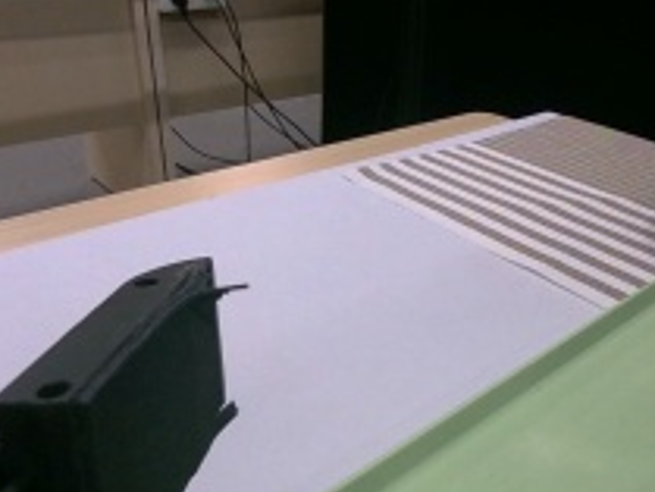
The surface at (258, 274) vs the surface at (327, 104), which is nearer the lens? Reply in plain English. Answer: The surface at (258, 274) is closer.
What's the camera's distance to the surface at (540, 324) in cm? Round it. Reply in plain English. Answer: Somewhere near 36 cm.
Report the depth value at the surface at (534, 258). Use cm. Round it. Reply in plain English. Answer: Approximately 42 cm.
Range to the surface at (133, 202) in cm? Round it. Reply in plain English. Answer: The camera is 51 cm from the surface at (133, 202).
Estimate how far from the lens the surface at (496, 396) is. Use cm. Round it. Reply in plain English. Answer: The surface at (496, 396) sits about 29 cm away.
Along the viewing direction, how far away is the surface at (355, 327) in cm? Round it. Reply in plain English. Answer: Estimated at 36 cm.
